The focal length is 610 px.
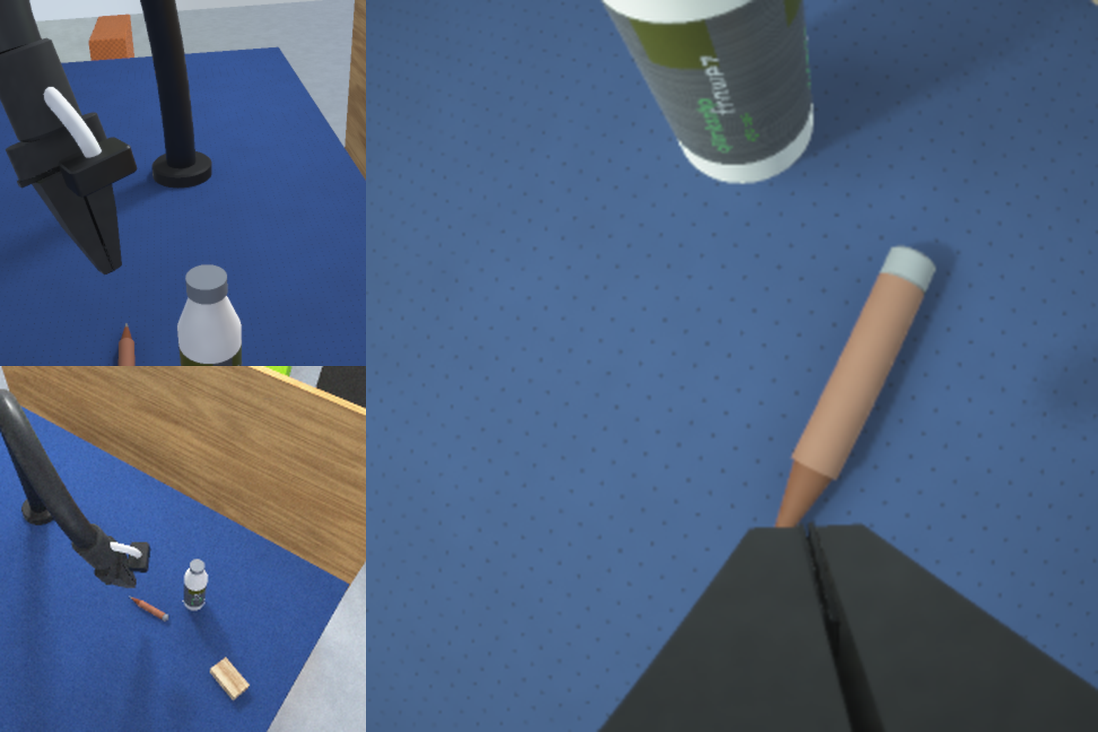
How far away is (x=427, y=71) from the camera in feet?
0.76

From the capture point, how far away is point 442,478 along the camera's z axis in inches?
8.18

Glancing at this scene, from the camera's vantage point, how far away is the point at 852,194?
195 mm

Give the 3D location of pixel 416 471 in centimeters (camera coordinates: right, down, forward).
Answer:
(-12.2, 4.0, 21.0)

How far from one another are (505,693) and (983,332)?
214 mm

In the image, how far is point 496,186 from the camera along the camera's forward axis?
0.22 meters

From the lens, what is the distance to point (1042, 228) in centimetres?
18.4

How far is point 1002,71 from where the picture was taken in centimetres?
19.1

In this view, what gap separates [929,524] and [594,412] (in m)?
0.12

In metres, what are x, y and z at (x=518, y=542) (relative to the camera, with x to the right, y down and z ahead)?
(-0.076, 0.063, 0.200)

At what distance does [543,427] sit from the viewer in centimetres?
20.3

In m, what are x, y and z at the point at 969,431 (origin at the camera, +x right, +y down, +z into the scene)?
(0.075, 0.021, 0.181)

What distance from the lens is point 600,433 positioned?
0.655 ft

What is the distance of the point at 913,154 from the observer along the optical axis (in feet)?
0.63
